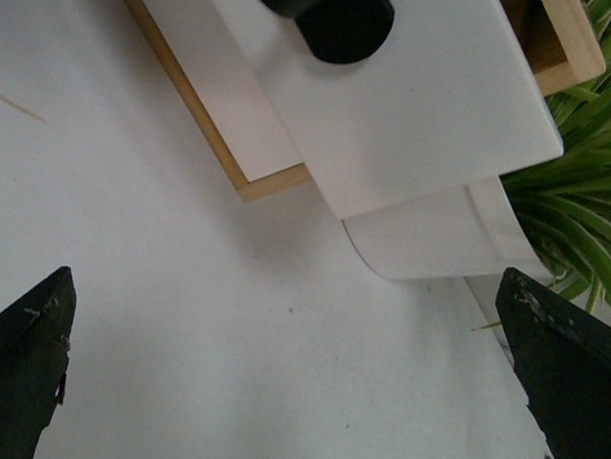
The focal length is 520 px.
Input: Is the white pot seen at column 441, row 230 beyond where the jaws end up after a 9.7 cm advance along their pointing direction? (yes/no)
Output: Yes.
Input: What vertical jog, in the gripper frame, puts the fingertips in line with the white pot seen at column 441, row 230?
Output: Down: 15.5 cm.
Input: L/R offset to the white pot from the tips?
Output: Right: 14.0 cm.
